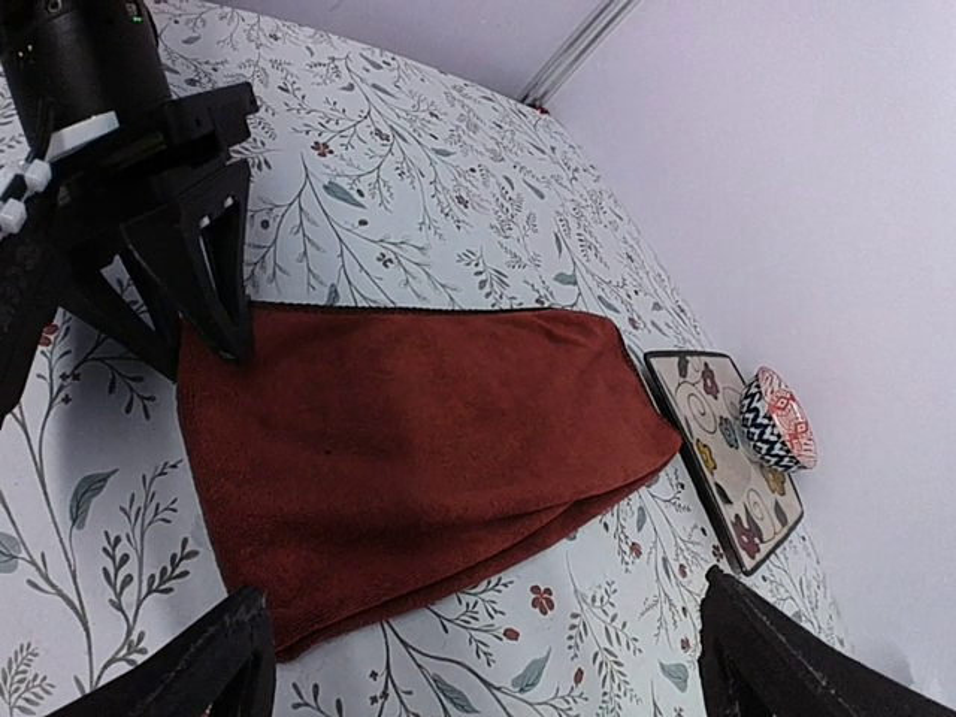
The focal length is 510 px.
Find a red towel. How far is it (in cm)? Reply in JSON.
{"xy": [390, 456], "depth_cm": 22.7}
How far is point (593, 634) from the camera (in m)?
0.248
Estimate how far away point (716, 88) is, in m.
0.549
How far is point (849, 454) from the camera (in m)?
0.463
